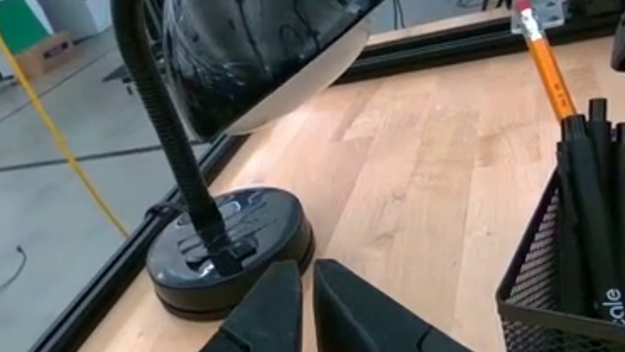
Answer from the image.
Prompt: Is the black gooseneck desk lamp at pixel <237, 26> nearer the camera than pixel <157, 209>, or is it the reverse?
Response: black gooseneck desk lamp at pixel <237, 26>

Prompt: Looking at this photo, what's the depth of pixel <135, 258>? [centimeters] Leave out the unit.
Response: 44.6

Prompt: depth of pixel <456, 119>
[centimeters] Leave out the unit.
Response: 52.2

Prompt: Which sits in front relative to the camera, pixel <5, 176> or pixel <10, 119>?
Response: pixel <5, 176>

